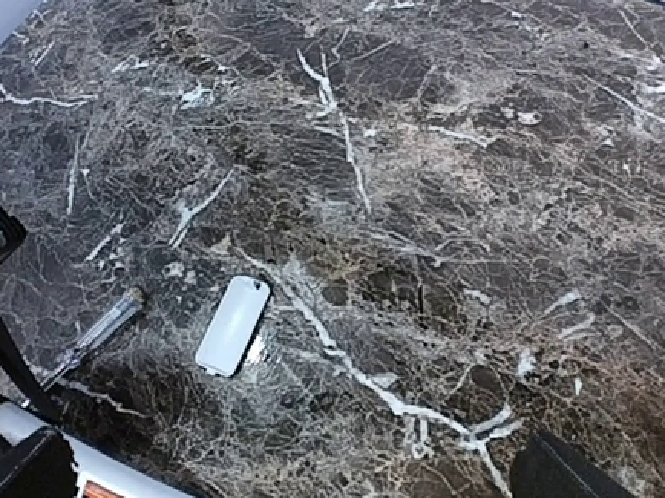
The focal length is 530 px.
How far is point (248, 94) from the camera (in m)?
0.412
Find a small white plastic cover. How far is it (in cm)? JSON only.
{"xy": [227, 337], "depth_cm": 30.1}
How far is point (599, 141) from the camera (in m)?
0.300
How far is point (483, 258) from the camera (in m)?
0.285
